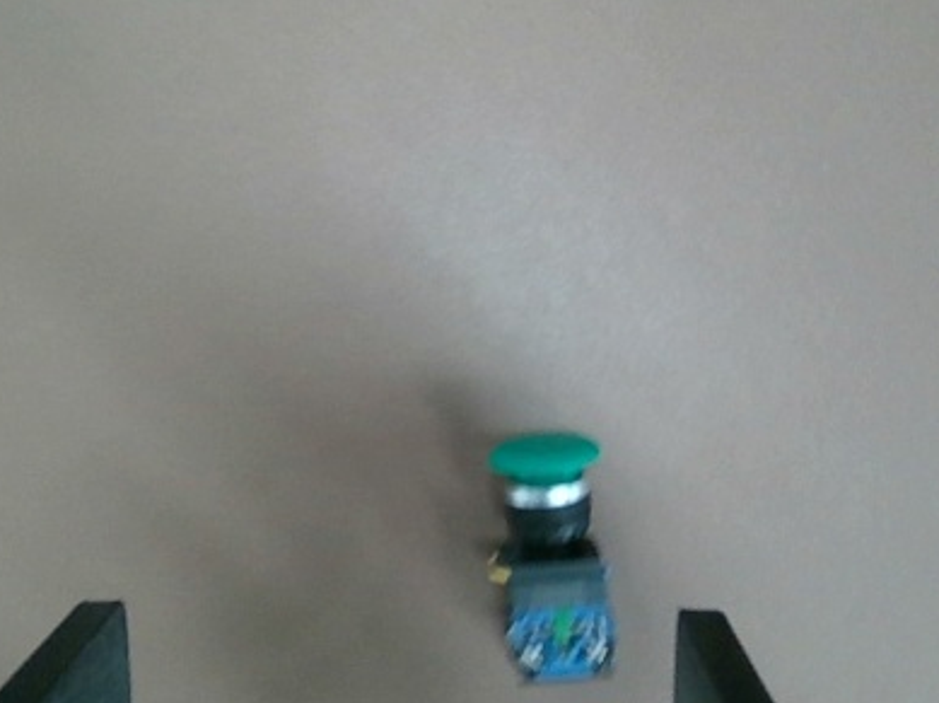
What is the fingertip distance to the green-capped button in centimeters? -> 14.4 cm
